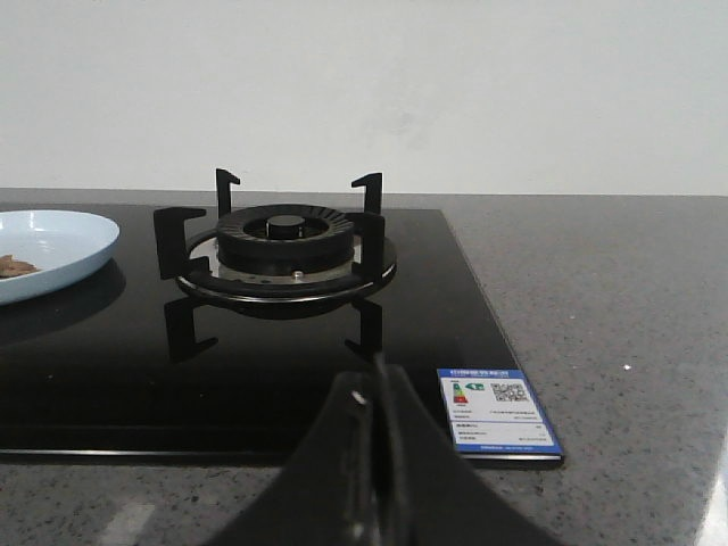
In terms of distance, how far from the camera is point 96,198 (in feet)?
2.214

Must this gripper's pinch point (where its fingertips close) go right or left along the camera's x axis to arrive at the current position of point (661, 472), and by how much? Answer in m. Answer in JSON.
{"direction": "right", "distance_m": 0.126}

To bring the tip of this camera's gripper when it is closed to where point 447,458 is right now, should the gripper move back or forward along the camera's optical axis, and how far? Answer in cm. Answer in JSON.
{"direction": "back", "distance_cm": 3.7}

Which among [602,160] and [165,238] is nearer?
[165,238]

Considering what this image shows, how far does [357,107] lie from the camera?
0.690m

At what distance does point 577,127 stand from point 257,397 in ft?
1.896

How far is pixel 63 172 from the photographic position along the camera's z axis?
718 millimetres

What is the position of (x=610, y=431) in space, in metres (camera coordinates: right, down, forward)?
(0.119, 0.082, 0.269)

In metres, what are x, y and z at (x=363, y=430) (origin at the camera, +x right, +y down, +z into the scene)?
(0.000, 0.027, 0.090)

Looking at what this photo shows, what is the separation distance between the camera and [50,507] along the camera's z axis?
0.719 ft

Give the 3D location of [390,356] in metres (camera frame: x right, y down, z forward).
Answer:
(0.017, 0.055, 0.317)

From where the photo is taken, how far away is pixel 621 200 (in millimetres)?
707

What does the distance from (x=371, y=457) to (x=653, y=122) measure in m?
0.728

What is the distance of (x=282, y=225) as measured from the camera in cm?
43.8

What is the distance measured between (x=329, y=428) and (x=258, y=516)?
0.076 feet

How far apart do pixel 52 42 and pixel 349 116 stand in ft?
1.170

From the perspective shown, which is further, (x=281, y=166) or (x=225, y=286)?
(x=281, y=166)

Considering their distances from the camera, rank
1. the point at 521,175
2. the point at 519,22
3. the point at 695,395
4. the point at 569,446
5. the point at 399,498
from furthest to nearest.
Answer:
1. the point at 521,175
2. the point at 519,22
3. the point at 695,395
4. the point at 569,446
5. the point at 399,498

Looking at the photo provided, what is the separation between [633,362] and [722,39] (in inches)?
20.97

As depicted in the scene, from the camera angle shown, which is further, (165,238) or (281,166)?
(281,166)

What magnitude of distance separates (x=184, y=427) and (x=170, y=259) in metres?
0.162

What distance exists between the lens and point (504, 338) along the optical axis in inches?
13.37

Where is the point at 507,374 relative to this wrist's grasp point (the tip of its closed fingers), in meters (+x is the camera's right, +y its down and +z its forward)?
(0.076, 0.029, 0.183)

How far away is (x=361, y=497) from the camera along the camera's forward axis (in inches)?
3.12

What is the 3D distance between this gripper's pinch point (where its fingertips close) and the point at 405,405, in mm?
23

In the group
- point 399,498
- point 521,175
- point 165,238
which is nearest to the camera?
point 399,498

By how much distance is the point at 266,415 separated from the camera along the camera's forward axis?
0.266 m
